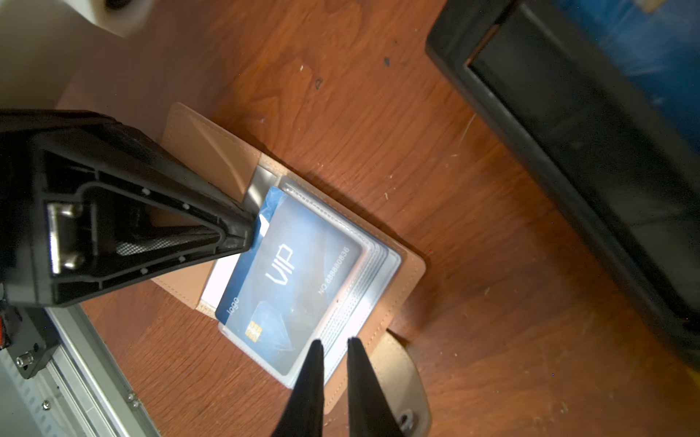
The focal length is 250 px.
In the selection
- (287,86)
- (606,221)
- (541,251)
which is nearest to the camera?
(606,221)

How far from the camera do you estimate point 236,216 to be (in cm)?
12.5

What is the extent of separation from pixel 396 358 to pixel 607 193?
0.345 ft

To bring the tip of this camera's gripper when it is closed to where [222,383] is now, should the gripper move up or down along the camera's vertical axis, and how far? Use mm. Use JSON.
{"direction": "down", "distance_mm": 57}

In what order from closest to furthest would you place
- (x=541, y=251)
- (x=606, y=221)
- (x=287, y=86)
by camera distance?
(x=606, y=221)
(x=541, y=251)
(x=287, y=86)

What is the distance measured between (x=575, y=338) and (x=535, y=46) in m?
0.11

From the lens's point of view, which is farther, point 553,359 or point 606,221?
point 553,359

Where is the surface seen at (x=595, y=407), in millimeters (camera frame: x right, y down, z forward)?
(109, 76, 105)

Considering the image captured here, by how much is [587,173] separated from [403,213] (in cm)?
6.3

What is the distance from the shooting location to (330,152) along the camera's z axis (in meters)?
0.12

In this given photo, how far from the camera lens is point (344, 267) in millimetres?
125

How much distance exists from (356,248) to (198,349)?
0.14 meters

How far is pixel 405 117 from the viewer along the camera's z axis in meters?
0.11

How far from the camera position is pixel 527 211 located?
10.1 centimetres

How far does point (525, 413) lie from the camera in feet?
0.37

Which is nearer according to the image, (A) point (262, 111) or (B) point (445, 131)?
(B) point (445, 131)

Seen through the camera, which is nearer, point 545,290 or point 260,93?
point 545,290

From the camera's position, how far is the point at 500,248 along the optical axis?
10.6cm

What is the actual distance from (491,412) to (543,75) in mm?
136

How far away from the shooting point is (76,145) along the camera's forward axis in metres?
0.09

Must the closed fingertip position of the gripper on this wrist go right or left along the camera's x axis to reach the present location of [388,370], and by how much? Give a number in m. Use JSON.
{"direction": "right", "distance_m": 0.024}

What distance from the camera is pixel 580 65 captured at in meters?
0.06

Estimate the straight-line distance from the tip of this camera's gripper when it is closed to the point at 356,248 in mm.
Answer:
45

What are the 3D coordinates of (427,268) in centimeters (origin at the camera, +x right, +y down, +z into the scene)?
(4.1, 2.4, 11.8)

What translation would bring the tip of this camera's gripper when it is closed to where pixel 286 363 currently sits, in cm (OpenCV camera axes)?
(-3.2, 2.9, 4.7)

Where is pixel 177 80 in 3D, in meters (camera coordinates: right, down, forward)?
(-0.097, -0.075, 0.146)
